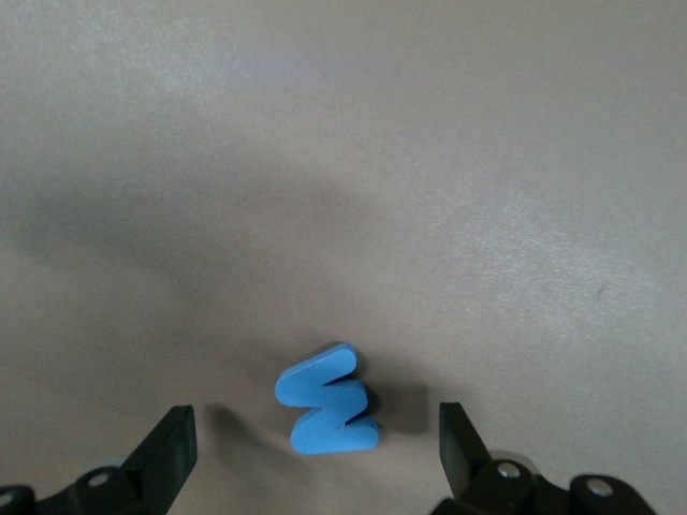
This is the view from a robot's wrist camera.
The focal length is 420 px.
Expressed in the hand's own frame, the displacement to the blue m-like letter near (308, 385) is 0.003 m to the left, 0.016 m up and 0.013 m back.
